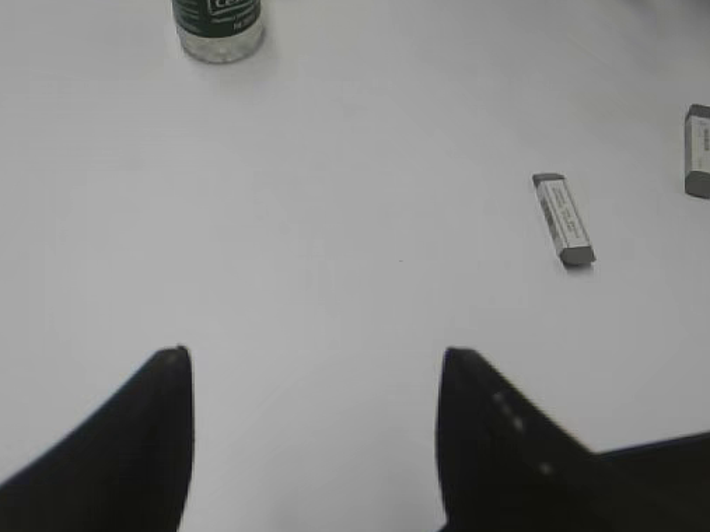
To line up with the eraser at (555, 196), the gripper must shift right.
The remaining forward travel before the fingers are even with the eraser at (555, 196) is 281 millimeters.
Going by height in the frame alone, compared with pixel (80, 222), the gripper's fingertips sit lower.
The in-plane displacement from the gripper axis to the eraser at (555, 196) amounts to 145 millimeters to the right and 59 millimeters down.
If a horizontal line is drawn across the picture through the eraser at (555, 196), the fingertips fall below it.
